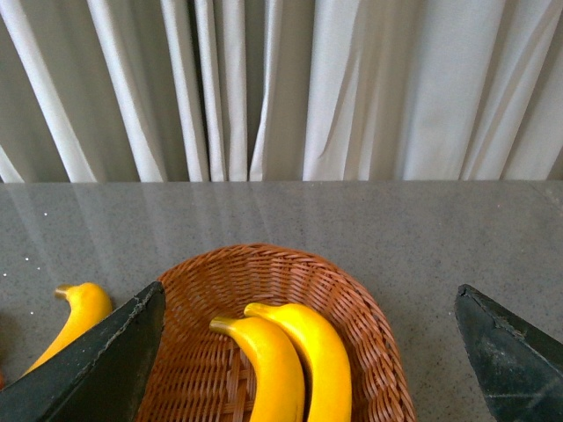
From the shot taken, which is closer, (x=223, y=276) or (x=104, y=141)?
(x=223, y=276)

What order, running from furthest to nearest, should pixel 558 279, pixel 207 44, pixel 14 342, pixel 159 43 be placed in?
pixel 159 43, pixel 207 44, pixel 558 279, pixel 14 342

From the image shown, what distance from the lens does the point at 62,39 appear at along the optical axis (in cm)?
55.7

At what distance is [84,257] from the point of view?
0.487 meters

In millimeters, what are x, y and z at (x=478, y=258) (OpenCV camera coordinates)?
(263, 59, 465)

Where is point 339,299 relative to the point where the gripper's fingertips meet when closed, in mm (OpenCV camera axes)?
(49, 61, 248)

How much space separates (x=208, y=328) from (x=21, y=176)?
0.553 metres

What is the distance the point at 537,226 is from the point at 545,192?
129mm

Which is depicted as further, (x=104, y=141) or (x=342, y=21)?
(x=104, y=141)

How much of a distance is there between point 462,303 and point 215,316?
12.35 inches

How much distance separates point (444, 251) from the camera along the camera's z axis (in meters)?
0.479

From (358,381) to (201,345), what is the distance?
15.5cm

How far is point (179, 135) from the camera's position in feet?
2.121

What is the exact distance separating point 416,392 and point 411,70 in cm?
46.2

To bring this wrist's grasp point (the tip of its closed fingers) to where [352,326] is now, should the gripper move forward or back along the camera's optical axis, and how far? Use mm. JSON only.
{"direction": "forward", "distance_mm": 225}

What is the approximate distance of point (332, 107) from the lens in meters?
0.548

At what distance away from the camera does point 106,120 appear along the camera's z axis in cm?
64.2

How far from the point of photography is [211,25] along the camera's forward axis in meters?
0.510

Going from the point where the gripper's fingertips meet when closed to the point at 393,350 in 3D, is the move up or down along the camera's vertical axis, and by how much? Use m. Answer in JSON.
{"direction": "down", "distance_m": 0.084}

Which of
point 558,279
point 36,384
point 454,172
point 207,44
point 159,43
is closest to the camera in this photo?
point 36,384

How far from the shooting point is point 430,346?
35.4 centimetres

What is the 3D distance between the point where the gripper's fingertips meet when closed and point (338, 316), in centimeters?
26.1

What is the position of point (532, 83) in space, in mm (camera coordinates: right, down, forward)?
(379, -200, 523)

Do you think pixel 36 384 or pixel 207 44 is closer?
pixel 36 384

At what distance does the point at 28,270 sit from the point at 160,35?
15.67 inches

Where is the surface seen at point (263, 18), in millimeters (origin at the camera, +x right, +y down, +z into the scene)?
(-27, -291, 516)

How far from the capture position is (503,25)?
0.484 metres
